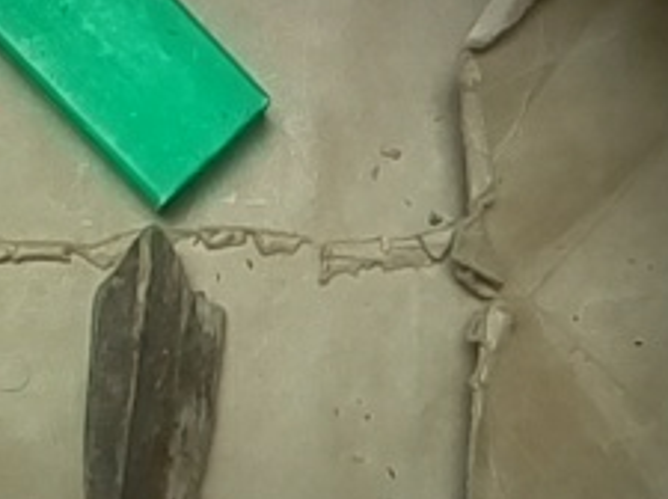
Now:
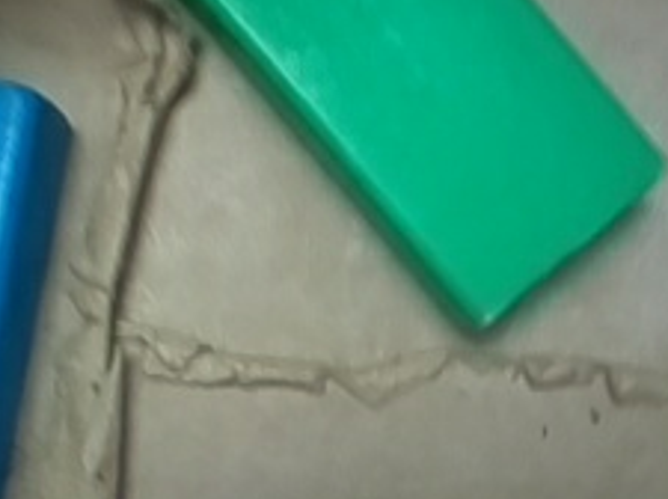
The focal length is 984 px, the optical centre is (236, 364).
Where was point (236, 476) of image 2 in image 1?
[17, 324]
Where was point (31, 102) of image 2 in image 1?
out of view
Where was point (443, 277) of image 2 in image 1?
[134, 176]
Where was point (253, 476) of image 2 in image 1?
[29, 323]
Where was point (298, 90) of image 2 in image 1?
[30, 62]
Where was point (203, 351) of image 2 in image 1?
out of view
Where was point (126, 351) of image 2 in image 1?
out of view
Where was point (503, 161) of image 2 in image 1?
[164, 101]
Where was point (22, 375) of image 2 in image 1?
out of view
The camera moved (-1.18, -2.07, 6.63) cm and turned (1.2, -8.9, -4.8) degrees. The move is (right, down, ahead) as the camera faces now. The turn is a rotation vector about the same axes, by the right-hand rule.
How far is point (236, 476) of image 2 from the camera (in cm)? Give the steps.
Same point in image 1: (17, 324)
Lens distortion: small
Corrected for the turn = (17, 324) rotated by (-1.2, 8.9, 4.8) degrees = (176, 334)
Disparity in y = 334 - 476 = -142 px
Pixels from centre = 334 - 364 = -30 px
Depth = (focal length * move down - pixels from centre * move ahead) / disparity = (984 * (-2.07) - (-30) * 6.63) / (-142) = (-2036.88 - (-198.9)) / (-142) = -1837.98 / (-142) = 12.9 cm
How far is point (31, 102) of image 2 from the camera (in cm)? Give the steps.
Same point in image 1: out of view, so can't triangulate
Depth by eye ≈ 11.5 cm
